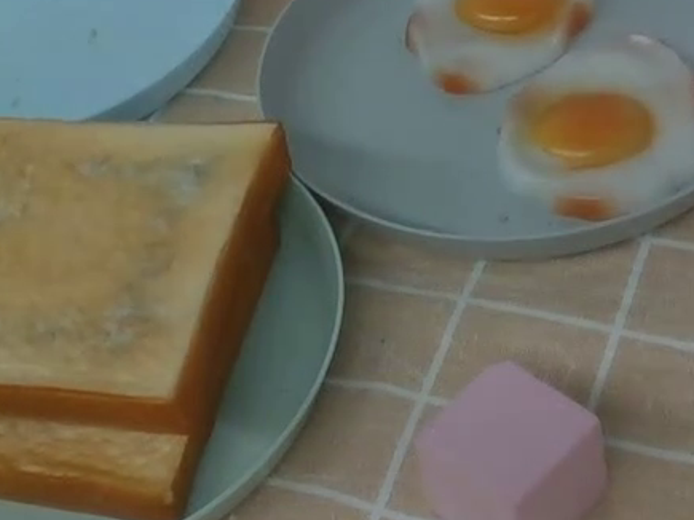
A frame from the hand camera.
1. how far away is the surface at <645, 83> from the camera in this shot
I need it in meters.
I'd say 0.503 m.
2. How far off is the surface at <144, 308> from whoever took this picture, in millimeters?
Approximately 424 mm.
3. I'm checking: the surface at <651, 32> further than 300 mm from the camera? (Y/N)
Y
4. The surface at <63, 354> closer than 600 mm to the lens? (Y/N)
Y
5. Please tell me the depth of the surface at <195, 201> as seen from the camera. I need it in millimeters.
452 mm, roughly.
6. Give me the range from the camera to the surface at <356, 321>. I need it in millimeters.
It's roughly 465 mm from the lens.
